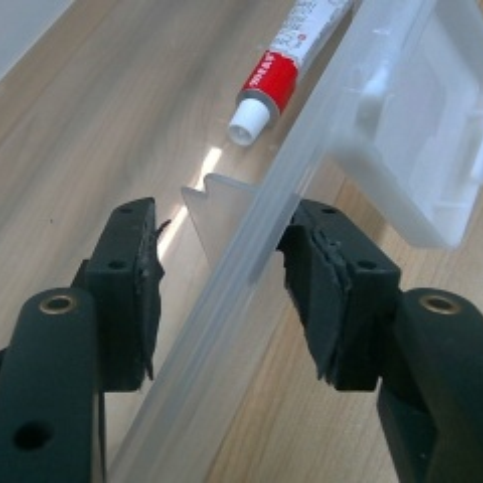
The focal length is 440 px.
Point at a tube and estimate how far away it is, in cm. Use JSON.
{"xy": [310, 23], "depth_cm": 21.1}
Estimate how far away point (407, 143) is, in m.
0.112
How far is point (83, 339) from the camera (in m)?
0.068
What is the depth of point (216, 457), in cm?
15.0
